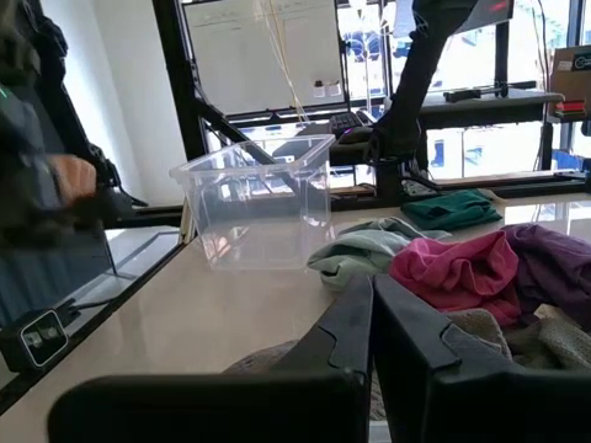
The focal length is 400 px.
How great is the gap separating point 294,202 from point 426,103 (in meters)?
0.705

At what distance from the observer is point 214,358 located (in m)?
0.388

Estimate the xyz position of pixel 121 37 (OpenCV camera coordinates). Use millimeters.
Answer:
(-1382, -1473, 3323)

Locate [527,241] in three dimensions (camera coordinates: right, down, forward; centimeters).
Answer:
(22.8, 2.0, 36.9)

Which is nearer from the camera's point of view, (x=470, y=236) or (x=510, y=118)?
(x=470, y=236)

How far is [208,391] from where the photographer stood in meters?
0.036

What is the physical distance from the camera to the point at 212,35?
3.300 meters

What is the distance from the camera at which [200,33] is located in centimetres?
332.6

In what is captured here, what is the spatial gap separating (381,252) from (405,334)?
1.178ft

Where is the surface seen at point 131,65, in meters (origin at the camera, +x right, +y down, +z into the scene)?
(-1.330, -1.272, 3.388)

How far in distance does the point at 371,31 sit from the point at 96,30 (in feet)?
7.072

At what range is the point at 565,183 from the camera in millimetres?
670

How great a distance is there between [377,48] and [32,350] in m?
3.142

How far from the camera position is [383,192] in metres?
0.745

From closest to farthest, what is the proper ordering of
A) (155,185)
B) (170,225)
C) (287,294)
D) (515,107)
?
(287,294) → (170,225) → (515,107) → (155,185)

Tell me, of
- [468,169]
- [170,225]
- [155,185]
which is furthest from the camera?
[155,185]

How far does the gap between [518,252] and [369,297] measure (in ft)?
1.159

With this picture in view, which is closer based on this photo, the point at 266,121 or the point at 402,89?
the point at 402,89

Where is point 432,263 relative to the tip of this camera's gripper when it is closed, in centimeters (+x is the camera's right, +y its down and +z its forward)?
(11.0, 2.2, 26.3)

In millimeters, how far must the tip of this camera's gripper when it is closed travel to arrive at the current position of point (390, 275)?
310

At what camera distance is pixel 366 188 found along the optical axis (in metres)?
0.825

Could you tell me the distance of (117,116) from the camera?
3.483 metres

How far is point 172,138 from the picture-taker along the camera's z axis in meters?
3.522

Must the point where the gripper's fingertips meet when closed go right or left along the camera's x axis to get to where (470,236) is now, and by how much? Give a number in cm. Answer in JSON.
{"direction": "right", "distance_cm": 23.4}

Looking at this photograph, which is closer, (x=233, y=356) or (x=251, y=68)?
(x=233, y=356)

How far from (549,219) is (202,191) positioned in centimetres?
51.3

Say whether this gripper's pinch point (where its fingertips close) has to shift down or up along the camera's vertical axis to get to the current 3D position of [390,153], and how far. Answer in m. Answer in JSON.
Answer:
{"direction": "up", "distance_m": 0.140}
